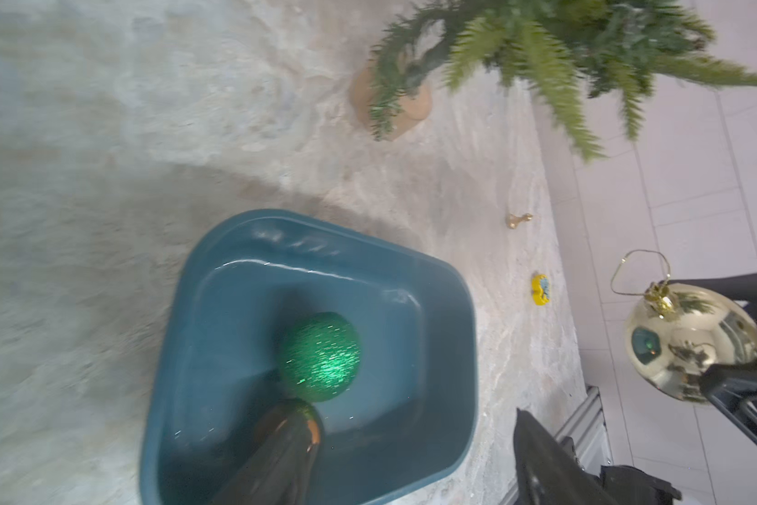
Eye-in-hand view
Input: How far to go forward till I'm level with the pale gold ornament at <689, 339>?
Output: Still 6.3 cm.
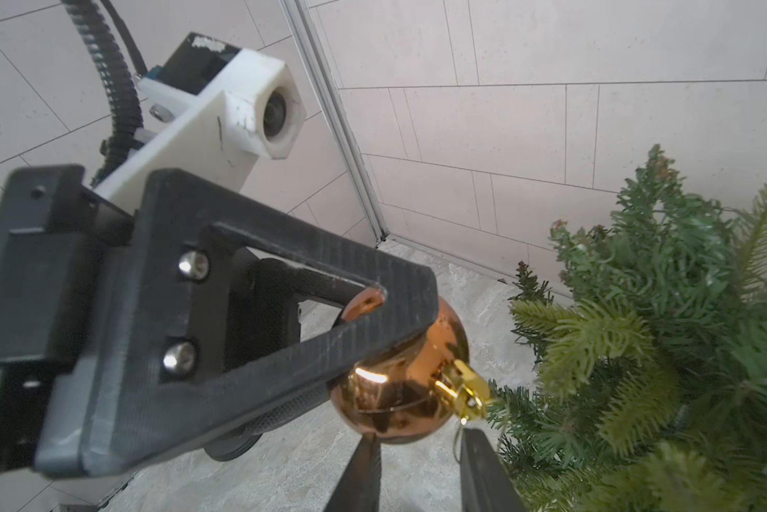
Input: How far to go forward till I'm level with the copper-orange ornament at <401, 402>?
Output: Still 1.1 cm.
